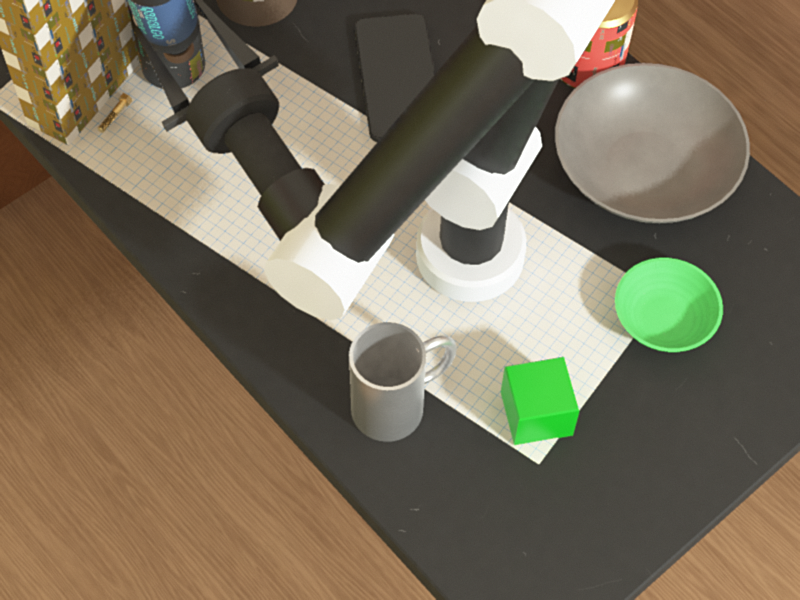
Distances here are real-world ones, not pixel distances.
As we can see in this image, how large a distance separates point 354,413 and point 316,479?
0.881 m

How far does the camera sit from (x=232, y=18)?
5.259ft

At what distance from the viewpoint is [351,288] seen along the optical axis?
4.160 feet

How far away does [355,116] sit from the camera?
154.5 centimetres

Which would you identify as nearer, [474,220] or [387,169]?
[387,169]

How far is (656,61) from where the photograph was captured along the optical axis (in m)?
1.953

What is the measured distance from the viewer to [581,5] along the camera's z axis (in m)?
1.070

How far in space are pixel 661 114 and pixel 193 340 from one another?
1.015 meters

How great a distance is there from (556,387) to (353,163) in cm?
33.8

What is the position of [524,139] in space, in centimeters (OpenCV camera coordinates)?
(10.3, -13.2, 124.2)

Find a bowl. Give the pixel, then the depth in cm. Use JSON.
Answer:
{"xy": [652, 142], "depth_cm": 152.9}

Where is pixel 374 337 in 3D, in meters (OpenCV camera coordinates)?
(-0.022, 0.033, 1.320)

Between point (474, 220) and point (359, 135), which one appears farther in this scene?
point (359, 135)

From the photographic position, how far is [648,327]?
1422 millimetres

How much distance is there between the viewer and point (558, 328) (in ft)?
4.675

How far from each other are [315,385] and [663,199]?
397 mm

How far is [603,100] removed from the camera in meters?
1.532

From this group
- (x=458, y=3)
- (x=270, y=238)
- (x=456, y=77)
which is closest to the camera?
(x=456, y=77)

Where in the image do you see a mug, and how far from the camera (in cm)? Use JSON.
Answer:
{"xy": [392, 366], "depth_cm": 137.2}
